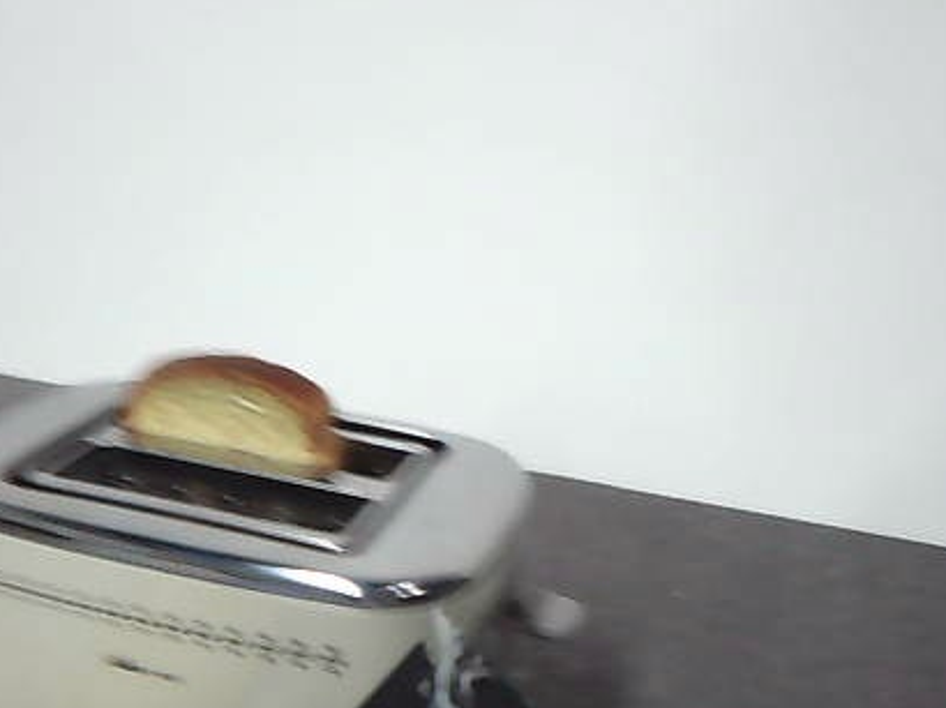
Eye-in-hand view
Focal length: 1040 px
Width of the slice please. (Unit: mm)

about 49mm

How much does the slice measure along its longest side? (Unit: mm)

about 95mm

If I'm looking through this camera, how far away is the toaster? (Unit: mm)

about 402mm

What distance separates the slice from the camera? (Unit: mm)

about 456mm

